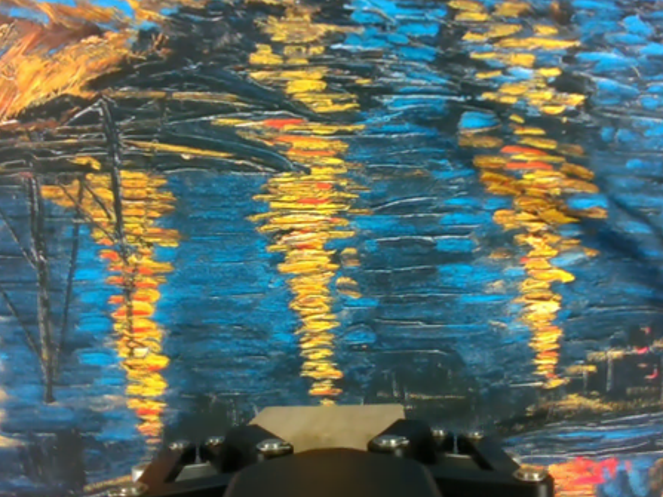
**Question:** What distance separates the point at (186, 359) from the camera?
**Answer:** Approx. 0.423 metres

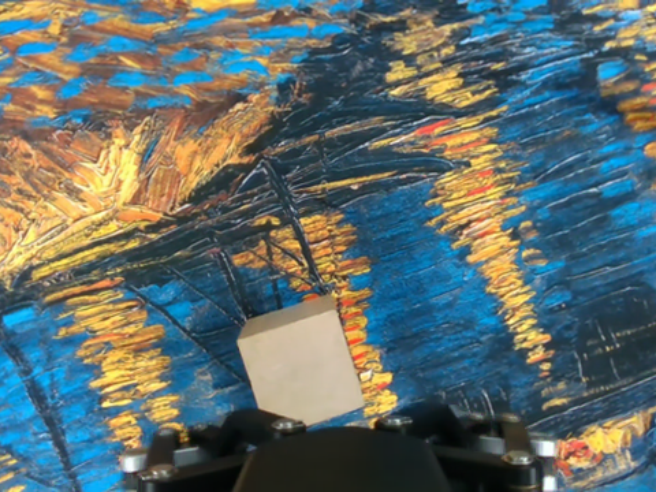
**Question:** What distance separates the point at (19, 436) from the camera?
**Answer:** Approx. 0.406 metres

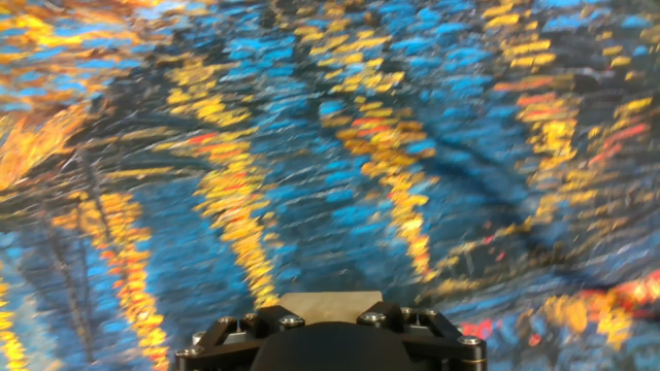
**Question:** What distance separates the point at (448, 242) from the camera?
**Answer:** Approx. 0.400 metres

